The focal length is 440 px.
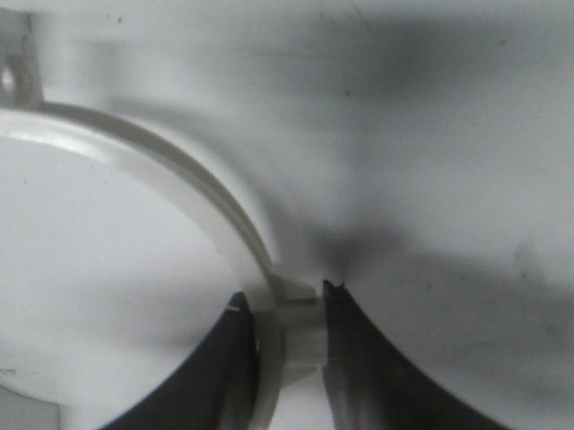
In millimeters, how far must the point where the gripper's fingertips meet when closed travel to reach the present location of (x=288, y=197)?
38

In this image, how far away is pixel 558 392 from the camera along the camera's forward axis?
0.462ft

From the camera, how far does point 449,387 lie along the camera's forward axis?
5.65 inches

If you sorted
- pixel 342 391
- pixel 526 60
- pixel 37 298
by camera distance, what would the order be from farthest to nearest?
pixel 37 298
pixel 526 60
pixel 342 391

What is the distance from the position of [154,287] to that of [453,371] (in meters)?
0.100

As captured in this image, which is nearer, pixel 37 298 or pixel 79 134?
pixel 79 134

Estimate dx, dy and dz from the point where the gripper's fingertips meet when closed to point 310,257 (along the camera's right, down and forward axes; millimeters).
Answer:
(5, -15, 21)

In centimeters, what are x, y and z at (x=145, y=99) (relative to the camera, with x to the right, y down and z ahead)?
(-4.1, -3.1, 13.0)

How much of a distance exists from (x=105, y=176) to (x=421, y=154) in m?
0.095

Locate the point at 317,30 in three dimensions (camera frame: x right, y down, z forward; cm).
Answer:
(0.9, -4.8, 12.3)

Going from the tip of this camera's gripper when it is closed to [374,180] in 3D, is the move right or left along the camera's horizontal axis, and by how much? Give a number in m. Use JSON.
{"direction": "right", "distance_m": 0.024}

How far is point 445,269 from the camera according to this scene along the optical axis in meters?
0.135

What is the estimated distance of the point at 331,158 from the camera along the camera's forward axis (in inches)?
5.12

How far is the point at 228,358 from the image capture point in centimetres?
8.2

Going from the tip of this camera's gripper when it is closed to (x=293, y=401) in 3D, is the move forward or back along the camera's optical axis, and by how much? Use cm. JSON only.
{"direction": "forward", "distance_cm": 3.3}

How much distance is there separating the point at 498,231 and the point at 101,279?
125 mm

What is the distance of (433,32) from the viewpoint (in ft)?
0.395

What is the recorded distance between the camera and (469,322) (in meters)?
0.138

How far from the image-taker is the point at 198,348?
3.33 inches

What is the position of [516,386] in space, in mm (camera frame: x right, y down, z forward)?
(74, 58, 142)

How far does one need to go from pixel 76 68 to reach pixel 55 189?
0.038 m

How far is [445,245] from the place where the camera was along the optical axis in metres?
0.133

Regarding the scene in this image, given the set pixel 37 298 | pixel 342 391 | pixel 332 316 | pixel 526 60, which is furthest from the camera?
pixel 37 298

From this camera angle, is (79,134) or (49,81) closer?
(79,134)

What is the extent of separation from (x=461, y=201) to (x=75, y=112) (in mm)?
104

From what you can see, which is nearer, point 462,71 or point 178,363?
point 462,71

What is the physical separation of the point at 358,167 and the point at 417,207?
0.021 meters
